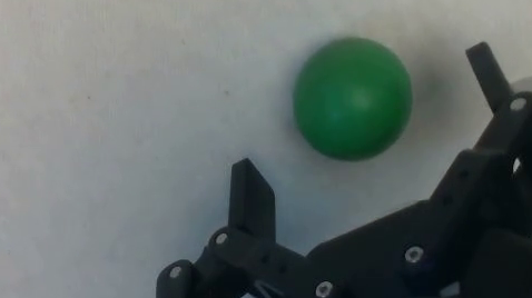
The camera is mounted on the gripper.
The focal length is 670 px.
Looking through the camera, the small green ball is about 23.8 centimeters away.
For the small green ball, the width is 4.3 centimeters.
